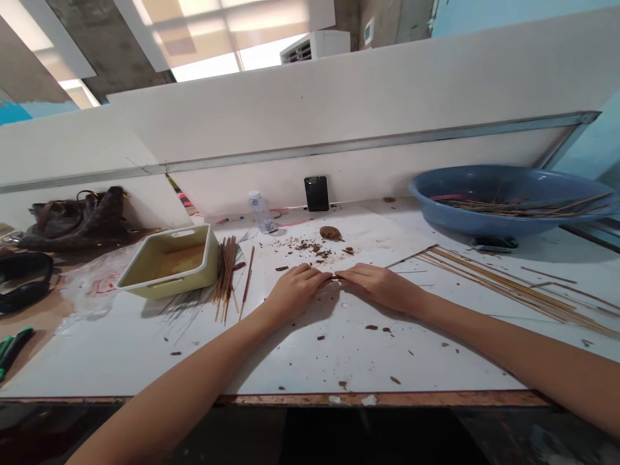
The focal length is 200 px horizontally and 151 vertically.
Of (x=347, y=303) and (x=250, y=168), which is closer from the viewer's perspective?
(x=347, y=303)

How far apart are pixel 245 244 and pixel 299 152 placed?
1.332 feet

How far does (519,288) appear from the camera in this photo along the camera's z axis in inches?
16.47

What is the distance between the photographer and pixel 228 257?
566 mm

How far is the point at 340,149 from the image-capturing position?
58.5 cm

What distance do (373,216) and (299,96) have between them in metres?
0.493

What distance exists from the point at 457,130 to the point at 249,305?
2.656ft

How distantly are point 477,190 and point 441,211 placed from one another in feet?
0.789

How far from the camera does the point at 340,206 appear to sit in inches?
30.93

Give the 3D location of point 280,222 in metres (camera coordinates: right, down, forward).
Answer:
(-0.108, -0.048, 0.719)

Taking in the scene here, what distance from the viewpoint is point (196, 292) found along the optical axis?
46.6cm

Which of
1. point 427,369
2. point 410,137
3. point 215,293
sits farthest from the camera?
point 410,137

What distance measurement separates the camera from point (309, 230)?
2.130ft

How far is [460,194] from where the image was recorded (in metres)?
0.687

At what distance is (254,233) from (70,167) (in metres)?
0.667

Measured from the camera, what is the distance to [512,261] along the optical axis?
48.2 centimetres

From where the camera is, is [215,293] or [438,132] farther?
[438,132]

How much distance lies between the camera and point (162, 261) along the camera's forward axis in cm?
55.4

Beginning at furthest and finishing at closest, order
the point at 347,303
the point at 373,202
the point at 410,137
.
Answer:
1. the point at 373,202
2. the point at 410,137
3. the point at 347,303

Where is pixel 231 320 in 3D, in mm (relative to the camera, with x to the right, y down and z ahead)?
(-159, 236, 394)

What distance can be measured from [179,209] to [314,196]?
52.4 cm

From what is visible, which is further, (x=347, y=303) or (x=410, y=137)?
(x=410, y=137)

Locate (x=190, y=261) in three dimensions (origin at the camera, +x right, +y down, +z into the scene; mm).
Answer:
(-361, 118, 579)
